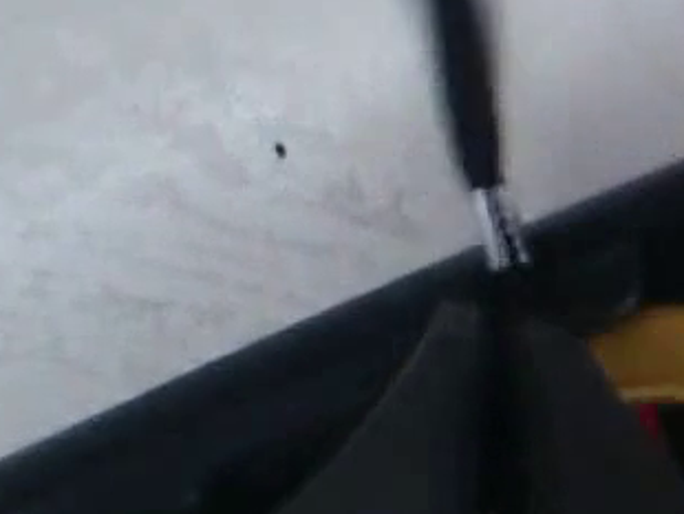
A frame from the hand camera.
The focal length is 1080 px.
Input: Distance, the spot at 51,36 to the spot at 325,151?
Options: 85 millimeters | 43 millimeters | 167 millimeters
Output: 43 millimeters
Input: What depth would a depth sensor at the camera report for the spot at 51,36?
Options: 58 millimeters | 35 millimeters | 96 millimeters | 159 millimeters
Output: 159 millimeters
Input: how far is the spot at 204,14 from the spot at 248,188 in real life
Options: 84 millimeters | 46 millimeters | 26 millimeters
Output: 26 millimeters
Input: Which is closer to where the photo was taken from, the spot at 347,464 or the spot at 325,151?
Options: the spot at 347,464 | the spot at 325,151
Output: the spot at 347,464
